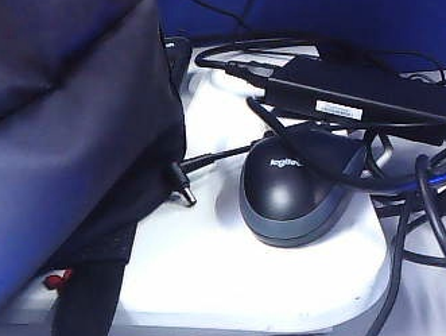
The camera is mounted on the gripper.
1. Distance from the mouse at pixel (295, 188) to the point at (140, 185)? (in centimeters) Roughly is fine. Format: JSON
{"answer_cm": 9}
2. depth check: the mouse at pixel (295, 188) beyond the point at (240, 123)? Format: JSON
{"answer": false}
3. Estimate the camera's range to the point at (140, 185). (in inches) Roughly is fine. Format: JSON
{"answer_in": 14}
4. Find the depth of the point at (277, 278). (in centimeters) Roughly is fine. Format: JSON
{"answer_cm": 29}
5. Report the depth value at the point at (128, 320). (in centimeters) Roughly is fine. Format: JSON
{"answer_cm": 29}
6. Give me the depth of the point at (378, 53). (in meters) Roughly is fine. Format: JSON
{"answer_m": 0.65}
